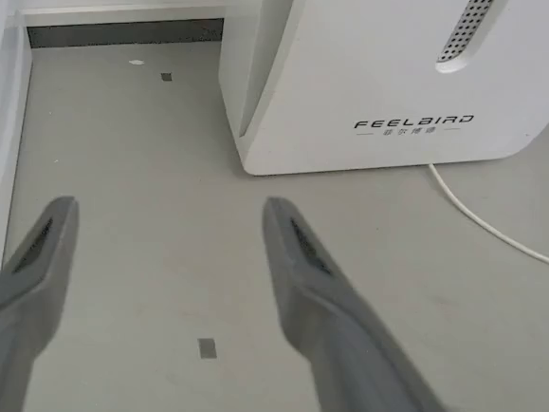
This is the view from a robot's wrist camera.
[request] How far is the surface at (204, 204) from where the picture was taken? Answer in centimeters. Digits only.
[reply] 59.4
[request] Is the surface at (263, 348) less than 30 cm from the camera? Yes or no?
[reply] no
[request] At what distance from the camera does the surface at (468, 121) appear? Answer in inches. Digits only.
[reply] 24.5
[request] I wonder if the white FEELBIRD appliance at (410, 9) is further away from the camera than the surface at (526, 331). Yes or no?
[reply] no
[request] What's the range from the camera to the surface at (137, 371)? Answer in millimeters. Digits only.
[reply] 450
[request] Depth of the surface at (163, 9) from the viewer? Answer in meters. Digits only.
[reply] 0.753
